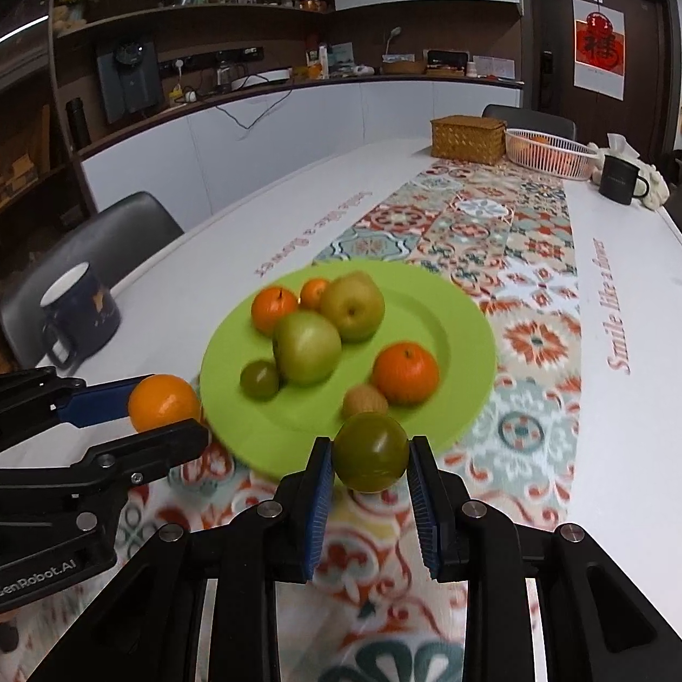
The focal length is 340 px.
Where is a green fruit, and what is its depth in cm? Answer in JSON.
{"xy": [370, 447], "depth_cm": 10.7}
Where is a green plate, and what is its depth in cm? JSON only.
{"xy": [271, 434], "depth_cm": 19.7}
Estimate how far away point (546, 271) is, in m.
0.328
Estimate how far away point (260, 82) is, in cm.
91.8
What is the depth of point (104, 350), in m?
0.294
